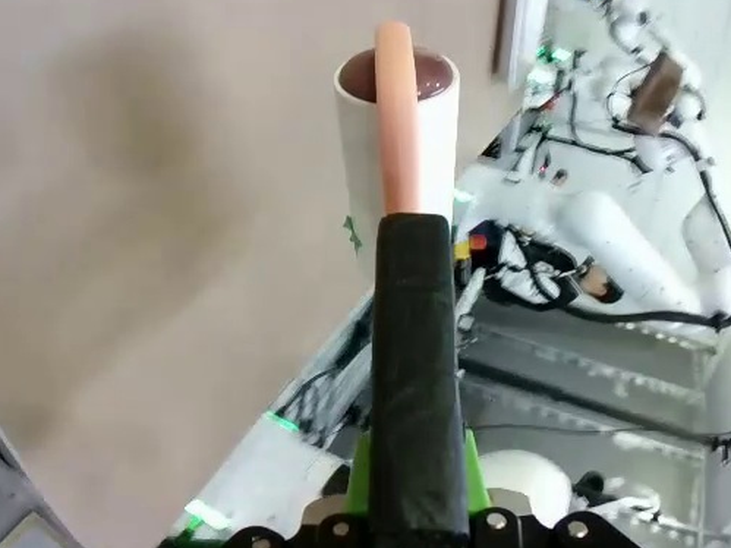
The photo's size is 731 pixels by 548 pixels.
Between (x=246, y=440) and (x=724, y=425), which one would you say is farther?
(x=724, y=425)

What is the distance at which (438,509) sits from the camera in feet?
0.315

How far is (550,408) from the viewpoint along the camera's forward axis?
11.450ft

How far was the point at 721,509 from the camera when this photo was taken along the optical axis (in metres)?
2.697

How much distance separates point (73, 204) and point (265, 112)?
0.435ft

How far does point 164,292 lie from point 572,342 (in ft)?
13.936

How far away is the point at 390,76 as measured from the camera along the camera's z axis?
0.524 feet

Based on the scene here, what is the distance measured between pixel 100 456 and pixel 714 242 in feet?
3.765

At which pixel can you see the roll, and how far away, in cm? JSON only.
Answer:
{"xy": [399, 109], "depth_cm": 15.8}

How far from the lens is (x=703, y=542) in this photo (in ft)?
8.369

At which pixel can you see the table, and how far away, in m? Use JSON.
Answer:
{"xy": [125, 153], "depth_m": 0.203}

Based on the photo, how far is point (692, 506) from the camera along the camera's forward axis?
2795 millimetres

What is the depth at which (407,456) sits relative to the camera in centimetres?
10.4

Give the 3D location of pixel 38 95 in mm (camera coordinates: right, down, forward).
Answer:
(-114, -63, 154)

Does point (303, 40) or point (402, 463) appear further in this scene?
point (303, 40)

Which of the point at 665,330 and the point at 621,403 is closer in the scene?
the point at 621,403

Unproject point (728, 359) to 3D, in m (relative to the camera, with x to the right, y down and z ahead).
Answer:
(2.931, 0.667, 3.543)

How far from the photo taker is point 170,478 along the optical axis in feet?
0.966

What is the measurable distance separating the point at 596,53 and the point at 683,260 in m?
1.897
